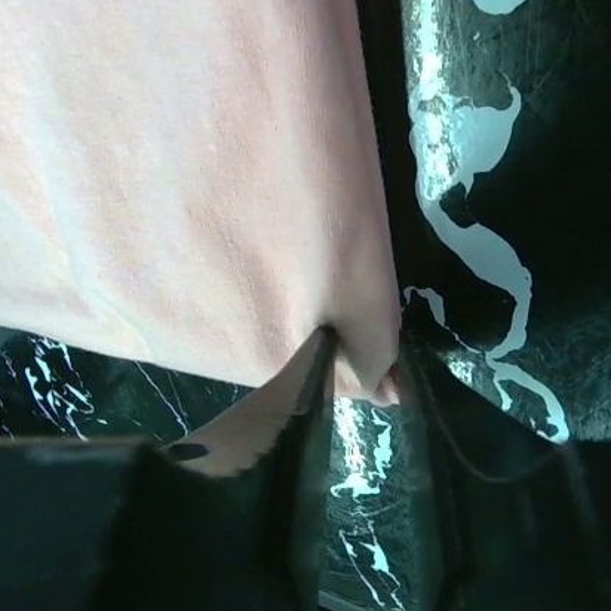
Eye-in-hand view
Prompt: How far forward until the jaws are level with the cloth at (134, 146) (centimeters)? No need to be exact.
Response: The cloth at (134, 146): 4 cm.

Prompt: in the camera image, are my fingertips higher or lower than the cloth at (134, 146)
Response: The fingertips are lower in the camera image.

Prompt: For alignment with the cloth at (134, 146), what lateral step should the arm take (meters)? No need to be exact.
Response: Around 0.06 m left.

